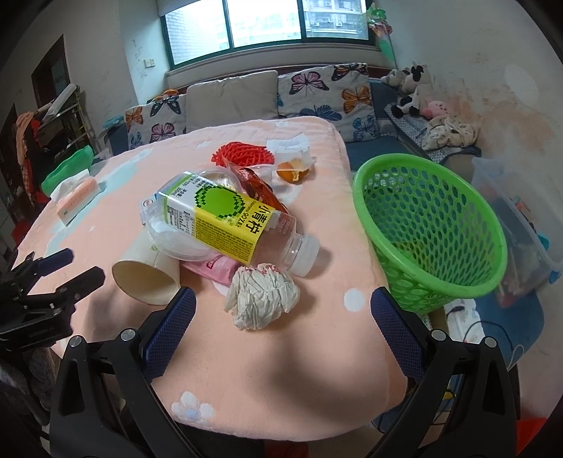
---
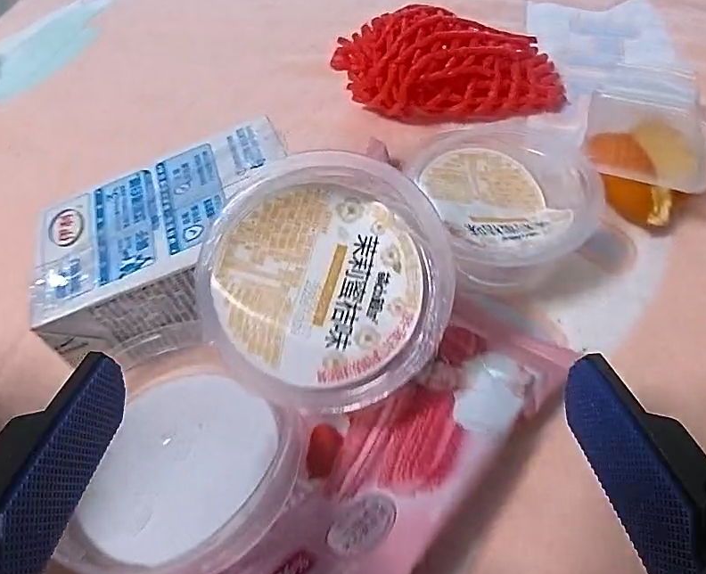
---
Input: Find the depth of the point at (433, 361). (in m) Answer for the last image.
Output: 0.158 m
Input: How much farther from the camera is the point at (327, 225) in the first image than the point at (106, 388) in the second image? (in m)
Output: 0.155 m
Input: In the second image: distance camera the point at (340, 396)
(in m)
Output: 0.140 m
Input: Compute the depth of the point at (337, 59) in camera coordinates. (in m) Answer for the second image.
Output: 0.251 m
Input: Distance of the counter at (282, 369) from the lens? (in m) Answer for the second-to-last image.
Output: 0.150 m
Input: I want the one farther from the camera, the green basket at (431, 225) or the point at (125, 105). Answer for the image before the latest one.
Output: the point at (125, 105)
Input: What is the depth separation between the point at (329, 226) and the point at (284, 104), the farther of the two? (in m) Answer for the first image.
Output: 0.824 m
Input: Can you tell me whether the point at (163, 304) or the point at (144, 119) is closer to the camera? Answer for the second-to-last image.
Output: the point at (163, 304)
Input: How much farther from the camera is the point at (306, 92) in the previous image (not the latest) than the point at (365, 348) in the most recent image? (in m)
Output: 0.887 m
